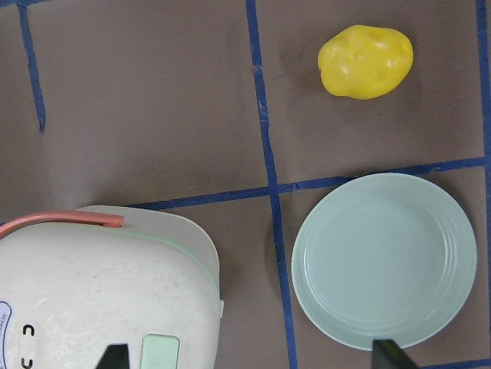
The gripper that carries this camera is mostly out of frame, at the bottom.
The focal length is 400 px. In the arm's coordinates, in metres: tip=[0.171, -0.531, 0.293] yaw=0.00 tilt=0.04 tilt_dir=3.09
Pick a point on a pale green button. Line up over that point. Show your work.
Pale green button: pixel (160, 347)
Spot straight below the gripper: (240, 233)
Error right in the image ≈ -0.060 m
Error up in the image ≈ -0.052 m
Image right, in the arm's axes = (cos(yaw), sin(yaw)) = (cos(0.00), sin(0.00)) = (1.000, 0.000)
Image up, in the arm's axes = (-sin(yaw), cos(yaw)) = (0.000, 1.000)
Move = error right · image right + error up · image up = -0.060 · (1.000, 0.000) + (-0.052) · (0.000, 1.000) = (-0.060, -0.052) m
Target = tip + move = (0.171, -0.531) + (-0.060, -0.052) = (0.111, -0.583) m
Length of the move = √((-0.060)² + (-0.052)²) = 0.079 m
Already lined up (within 0.02 m)? 0.079 ≥ 0.02, so no
